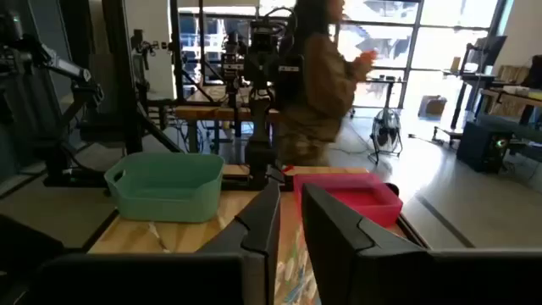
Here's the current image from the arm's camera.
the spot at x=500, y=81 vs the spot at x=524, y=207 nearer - the spot at x=524, y=207
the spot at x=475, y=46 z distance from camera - 339 cm
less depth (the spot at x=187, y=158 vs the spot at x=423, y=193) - the spot at x=187, y=158
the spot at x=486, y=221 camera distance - 220 cm
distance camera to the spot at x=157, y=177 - 78 cm
